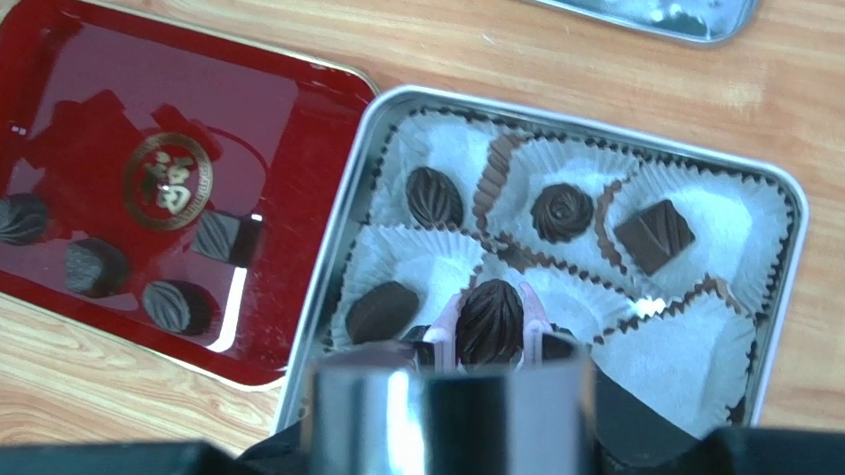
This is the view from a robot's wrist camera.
### If I tell someone standing where the camera is to look right of the dark oval chocolate near (432,193) to find the round chocolate near (562,209), is that correct advice?
yes

### To move the round chocolate near (562,209) toward the frame edge it is already nearest, should the wrist yaw right or left?
left

### If a zoomed-in crop is centered on the dark oval chocolate near (432,193) and I want it on the ridged chocolate near (14,215) instead, which way do I slide the crop, left or right?
left

### Which side of the image, right or left, is farther from the red tray near (105,82)?
right

